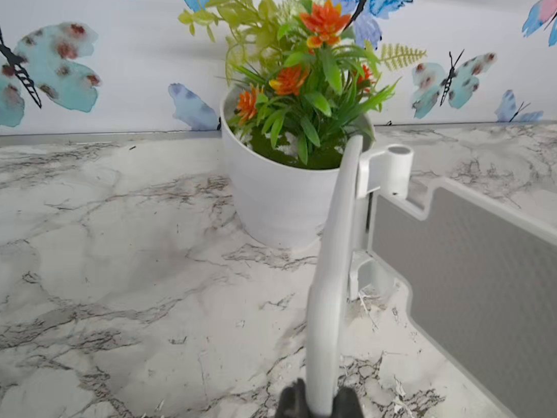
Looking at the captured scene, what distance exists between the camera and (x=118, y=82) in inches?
15.55

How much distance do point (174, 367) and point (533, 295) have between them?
0.819 ft

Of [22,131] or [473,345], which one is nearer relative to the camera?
[473,345]

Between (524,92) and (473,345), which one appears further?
(524,92)

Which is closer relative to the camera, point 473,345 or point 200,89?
point 473,345

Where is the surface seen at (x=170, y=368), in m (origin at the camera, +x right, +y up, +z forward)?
(-0.078, -0.110, 0.262)

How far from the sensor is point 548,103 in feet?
1.980

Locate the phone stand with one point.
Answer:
(505, 309)

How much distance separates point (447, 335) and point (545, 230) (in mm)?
39

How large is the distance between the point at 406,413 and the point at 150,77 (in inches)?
15.82

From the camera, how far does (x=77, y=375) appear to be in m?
0.253

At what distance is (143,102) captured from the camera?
417 mm

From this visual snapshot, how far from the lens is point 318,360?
0.241 feet

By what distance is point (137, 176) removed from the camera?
0.374 metres

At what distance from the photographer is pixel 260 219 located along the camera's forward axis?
29.8 centimetres

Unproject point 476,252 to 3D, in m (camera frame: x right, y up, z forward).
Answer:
(0.051, -0.011, 0.083)

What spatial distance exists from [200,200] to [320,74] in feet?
0.628

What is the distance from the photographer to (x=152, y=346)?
270 millimetres
